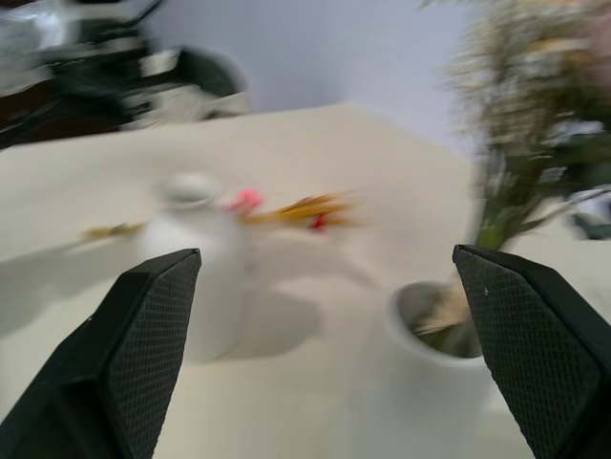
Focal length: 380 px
**Between pixel [160, 337] and pixel [214, 194], how far is it? Report lengths in inches.**
7.8

**Between pixel [556, 99] and pixel [84, 249], how far is it? Report lengths in inches.**
16.4

**Between pixel [506, 296] and pixel [565, 79], how far is it? Report lengths in inches.**
4.1

**Report the depth value at pixel [556, 99]. Report lengths in inches.**
5.6

**What's the depth of pixel [84, 249] in this frame? Report lengths in inches.**
15.5

**Tell me if pixel [160, 337] is nearer to the camera than 4.4 in. (Y/N)**
Y

**From this vantage point, how far off is pixel [253, 219]? Report lengths in inches.**
18.3

